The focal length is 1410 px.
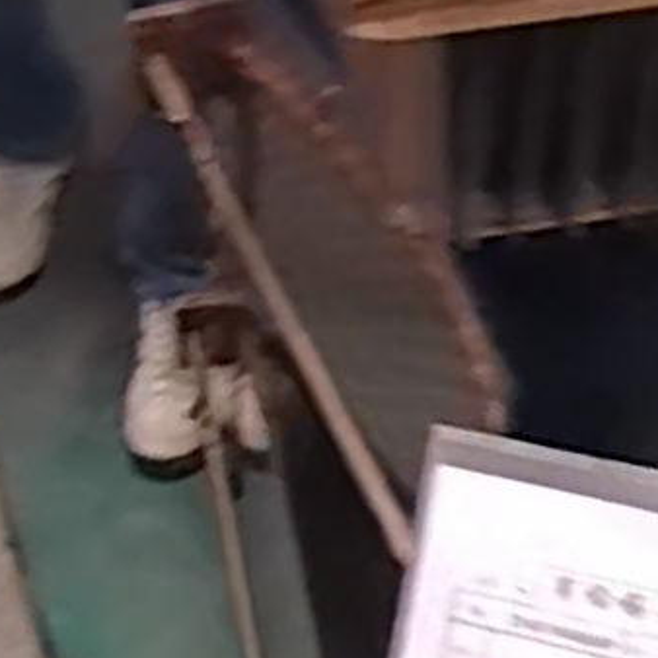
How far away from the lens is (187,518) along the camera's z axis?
1378 millimetres

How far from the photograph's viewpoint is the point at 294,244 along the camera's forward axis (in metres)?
1.531

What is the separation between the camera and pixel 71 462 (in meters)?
1.382

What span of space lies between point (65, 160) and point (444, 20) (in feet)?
3.269

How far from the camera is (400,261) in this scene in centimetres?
155.2

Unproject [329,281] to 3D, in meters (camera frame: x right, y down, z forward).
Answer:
(0.002, -0.052, 1.555)

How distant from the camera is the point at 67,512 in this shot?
137.9 centimetres

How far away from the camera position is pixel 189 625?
1.213m

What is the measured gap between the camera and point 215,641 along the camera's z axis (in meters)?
1.205

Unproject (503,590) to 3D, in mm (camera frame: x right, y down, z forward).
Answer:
(44, 66, 349)

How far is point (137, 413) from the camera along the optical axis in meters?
1.345

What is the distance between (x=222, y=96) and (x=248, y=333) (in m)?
0.260

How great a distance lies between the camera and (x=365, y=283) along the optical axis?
5.115 ft

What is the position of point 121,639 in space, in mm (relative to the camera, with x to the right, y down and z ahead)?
(-179, 269, 1219)
